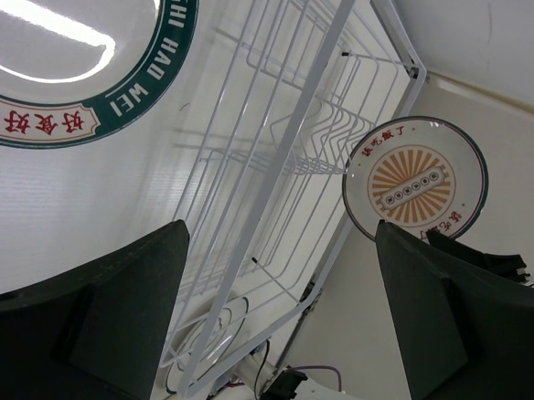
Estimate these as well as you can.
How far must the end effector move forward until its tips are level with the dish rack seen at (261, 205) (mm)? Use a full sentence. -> For the fingertips to be even with the dish rack seen at (261, 205), the arm must advance 87 mm.
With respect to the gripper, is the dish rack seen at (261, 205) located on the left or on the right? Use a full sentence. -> To center on the dish rack seen at (261, 205), the arm must translate left.
